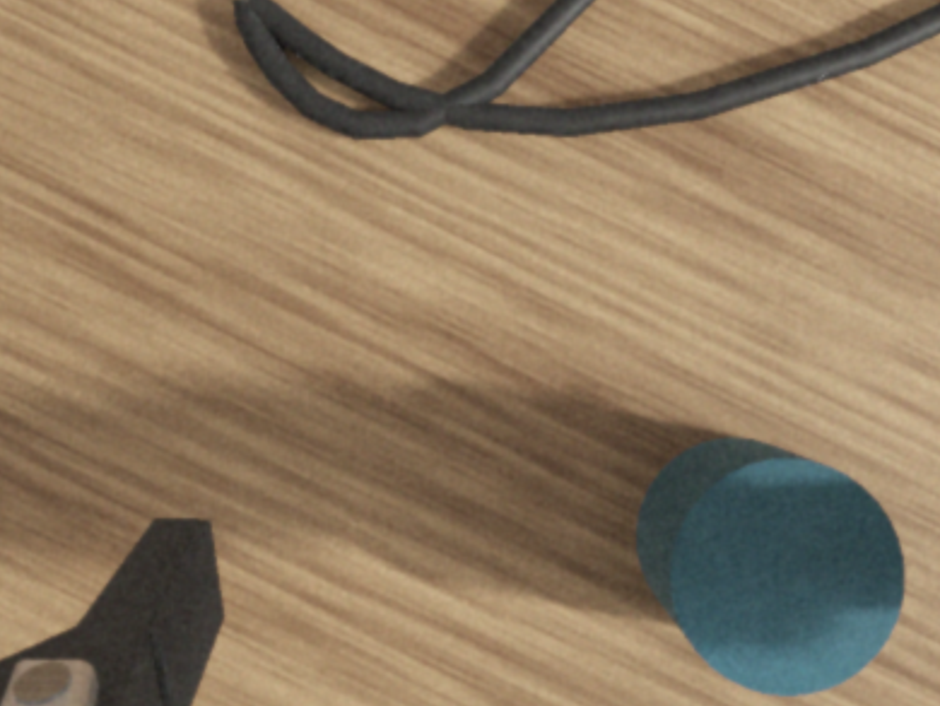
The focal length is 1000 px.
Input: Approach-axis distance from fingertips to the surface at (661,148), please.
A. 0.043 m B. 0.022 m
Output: A. 0.043 m
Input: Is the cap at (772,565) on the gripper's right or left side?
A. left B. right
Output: B. right
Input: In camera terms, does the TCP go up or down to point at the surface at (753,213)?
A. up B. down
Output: A. up
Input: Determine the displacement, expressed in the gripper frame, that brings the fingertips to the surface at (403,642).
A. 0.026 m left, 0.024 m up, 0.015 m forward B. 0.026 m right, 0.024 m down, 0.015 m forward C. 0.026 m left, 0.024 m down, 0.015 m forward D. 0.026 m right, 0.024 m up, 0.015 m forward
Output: C. 0.026 m left, 0.024 m down, 0.015 m forward
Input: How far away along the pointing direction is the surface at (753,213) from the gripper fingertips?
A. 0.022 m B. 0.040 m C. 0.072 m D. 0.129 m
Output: B. 0.040 m
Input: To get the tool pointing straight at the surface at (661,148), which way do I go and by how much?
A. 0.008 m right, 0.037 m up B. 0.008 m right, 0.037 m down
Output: A. 0.008 m right, 0.037 m up
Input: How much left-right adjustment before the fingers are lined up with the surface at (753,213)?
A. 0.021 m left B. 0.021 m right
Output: B. 0.021 m right
